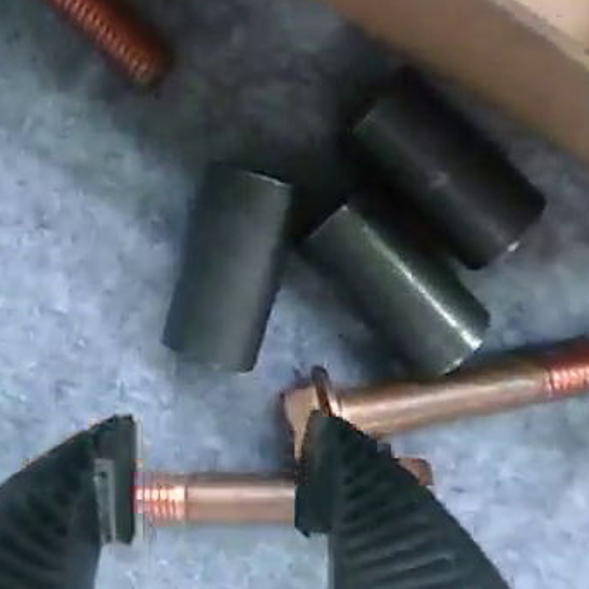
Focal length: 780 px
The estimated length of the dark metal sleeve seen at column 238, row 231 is 0.03 m.
